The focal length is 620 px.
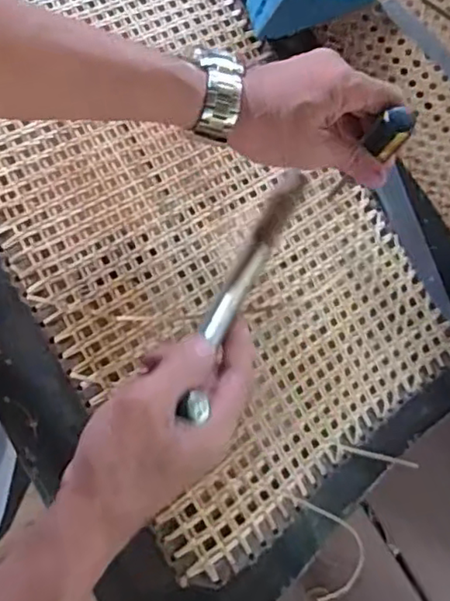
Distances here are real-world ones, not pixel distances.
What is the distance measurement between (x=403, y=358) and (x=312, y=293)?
10.0 centimetres

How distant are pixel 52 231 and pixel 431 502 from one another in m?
1.152

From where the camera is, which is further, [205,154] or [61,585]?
[205,154]

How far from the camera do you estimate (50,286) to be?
1.433 ft

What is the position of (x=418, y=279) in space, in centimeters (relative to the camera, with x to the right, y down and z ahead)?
(16.9, -2.3, 56.0)

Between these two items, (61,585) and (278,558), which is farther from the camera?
(278,558)

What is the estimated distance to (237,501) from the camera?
45.8 centimetres

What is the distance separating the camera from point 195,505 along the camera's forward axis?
44.8 centimetres

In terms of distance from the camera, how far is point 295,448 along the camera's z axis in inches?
19.48

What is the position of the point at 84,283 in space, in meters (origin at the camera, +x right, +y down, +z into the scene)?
(-0.103, -0.015, 0.448)

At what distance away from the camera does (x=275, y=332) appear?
0.507 metres

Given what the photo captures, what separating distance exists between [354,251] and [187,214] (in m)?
0.156

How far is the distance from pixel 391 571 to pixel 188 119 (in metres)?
1.199

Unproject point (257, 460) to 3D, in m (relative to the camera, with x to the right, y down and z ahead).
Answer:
(0.022, 0.111, 0.475)

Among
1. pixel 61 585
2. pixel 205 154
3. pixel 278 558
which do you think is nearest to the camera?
pixel 61 585

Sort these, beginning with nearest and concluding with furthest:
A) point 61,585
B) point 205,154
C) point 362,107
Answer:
point 61,585 → point 362,107 → point 205,154

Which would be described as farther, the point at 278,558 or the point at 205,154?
the point at 205,154

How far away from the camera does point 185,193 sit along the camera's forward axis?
1.624ft

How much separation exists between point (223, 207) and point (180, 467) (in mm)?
229

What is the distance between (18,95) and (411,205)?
1.204 feet

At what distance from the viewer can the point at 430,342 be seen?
1.848 feet

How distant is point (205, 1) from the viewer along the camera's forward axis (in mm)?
540

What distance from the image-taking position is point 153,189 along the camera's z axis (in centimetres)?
48.6
